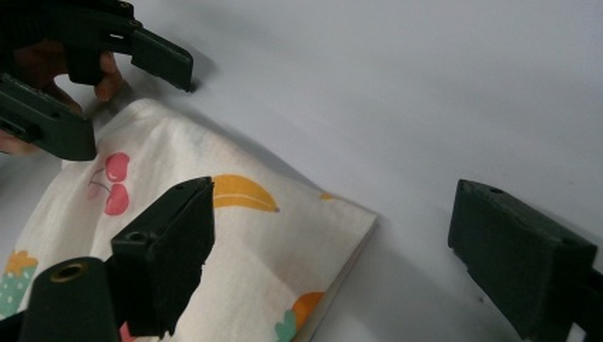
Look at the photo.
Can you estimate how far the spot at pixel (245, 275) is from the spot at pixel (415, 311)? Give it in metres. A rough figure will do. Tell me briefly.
About 0.06 metres, straight-line.

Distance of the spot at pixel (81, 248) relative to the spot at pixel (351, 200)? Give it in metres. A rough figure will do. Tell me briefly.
Roughly 0.12 metres.

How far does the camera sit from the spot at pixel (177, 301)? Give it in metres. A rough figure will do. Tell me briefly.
0.07 metres, roughly.

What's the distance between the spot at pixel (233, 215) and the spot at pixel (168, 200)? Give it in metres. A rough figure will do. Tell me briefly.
Somewhere around 0.04 metres.

